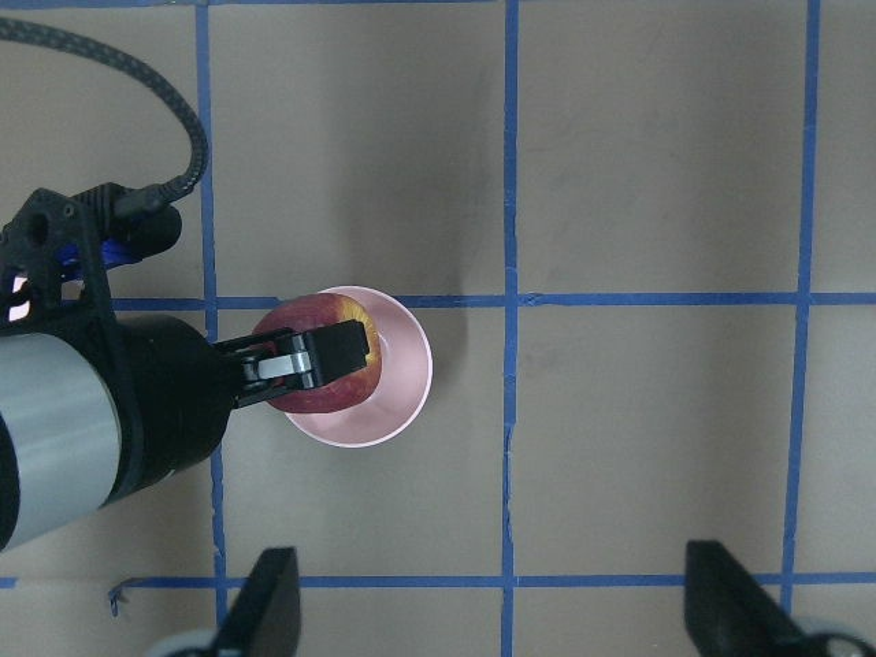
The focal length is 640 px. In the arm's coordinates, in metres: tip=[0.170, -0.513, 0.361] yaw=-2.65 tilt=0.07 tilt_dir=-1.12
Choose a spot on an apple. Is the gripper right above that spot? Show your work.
Apple: at (305, 314)
Spot straight below the gripper: (458, 387)
Offset right in the picture ≈ -0.093 m
Offset up in the picture ≈ 0.062 m
Picture right, in the arm's axes = (cos(yaw), sin(yaw)) = (cos(-2.65), sin(-2.65)) = (-0.882, -0.472)
Picture up, in the arm's axes = (-sin(yaw), cos(yaw)) = (0.472, -0.882)
Move = offset right * picture right + offset up * picture up = -0.093 * (-0.882, -0.472) + 0.062 * (0.472, -0.882) = (0.111, -0.011) m
Goal = tip + move = (0.170, -0.513) + (0.111, -0.011) = (0.281, -0.524) m
Distance to move = sqrt(0.111^2 + (-0.011)^2) = 0.112 m
Lined up (within 0.02 m)? 0.112 >= 0.02, so no
